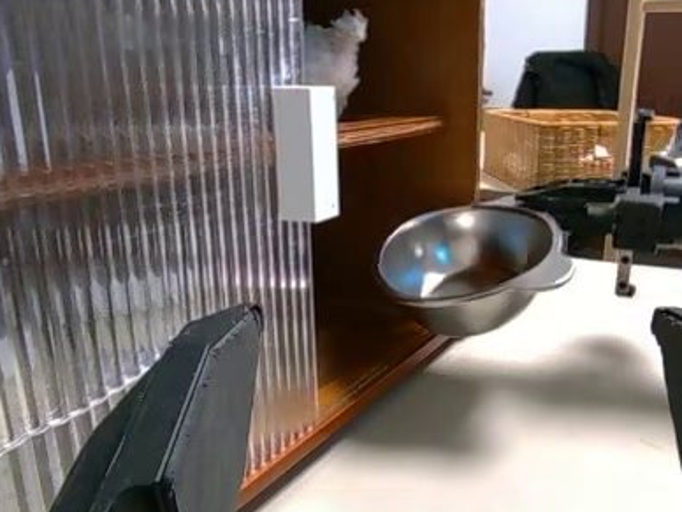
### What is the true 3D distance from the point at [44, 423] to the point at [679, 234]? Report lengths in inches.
Best guess: 15 inches.

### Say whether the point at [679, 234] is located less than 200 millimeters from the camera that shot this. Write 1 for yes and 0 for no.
0

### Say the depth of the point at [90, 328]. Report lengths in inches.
Estimated at 10 inches.

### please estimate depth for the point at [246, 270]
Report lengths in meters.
Estimated at 0.31 meters.

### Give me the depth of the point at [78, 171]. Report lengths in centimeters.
Looks like 24 centimeters.

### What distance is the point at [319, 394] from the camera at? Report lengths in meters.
I'd estimate 0.40 meters.

